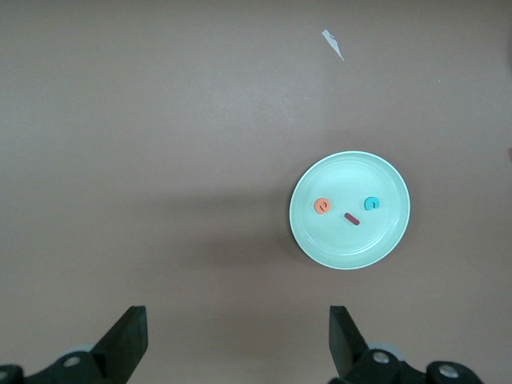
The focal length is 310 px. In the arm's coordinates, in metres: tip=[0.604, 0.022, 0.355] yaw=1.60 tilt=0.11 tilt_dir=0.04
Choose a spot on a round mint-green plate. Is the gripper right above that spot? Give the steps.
Round mint-green plate: pixel (350, 202)
Where the gripper would land: (251, 190)
Gap right in the picture: about 0.164 m
Gap up in the picture: about -0.022 m
Picture right, in the arm's axes = (cos(yaw), sin(yaw)) = (cos(1.60), sin(1.60)) = (-0.029, 1.000)
Picture up, in the arm's axes = (-sin(yaw), cos(yaw)) = (-1.000, -0.029)
Move = gap right * picture right + gap up * picture up = 0.164 * (-0.029, 1.000) + (-0.022) * (-1.000, -0.029) = (0.017, 0.165) m
New position = tip + move = (0.604, 0.022) + (0.017, 0.165) = (0.621, 0.187) m
Length of the move = sqrt(0.017^2 + 0.165^2) = 0.166 m
Lined up (within 0.02 m)? 0.166 >= 0.02, so no
